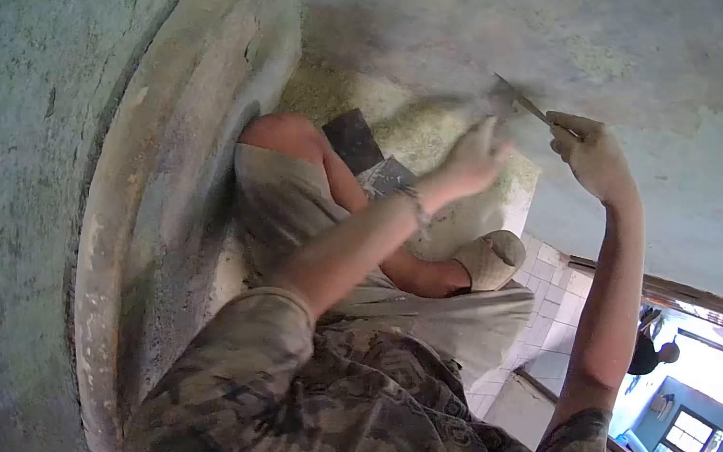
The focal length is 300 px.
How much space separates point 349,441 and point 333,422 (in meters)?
0.020

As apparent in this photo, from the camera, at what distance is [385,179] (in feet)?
1.798

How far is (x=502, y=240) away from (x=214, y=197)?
50.6 centimetres

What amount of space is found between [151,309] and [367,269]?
249 millimetres

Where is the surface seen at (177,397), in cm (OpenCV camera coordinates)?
(-11.4, 10.5, 13.3)

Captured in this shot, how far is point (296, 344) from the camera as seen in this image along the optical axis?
229mm

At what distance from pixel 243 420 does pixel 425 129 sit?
558 millimetres

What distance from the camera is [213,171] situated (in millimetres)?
327

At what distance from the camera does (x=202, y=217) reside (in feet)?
1.110

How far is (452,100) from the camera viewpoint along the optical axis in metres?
0.497

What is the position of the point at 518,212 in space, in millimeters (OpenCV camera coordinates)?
(360, -34, 611)

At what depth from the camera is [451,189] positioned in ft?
1.035

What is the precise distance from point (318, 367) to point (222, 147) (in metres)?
0.277

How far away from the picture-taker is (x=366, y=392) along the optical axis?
217 millimetres

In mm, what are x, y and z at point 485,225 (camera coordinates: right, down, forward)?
(267, -2, 596)

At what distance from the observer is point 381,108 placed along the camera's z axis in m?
0.543

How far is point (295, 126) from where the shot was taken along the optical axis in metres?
0.386

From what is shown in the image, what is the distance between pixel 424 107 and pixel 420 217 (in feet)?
1.048
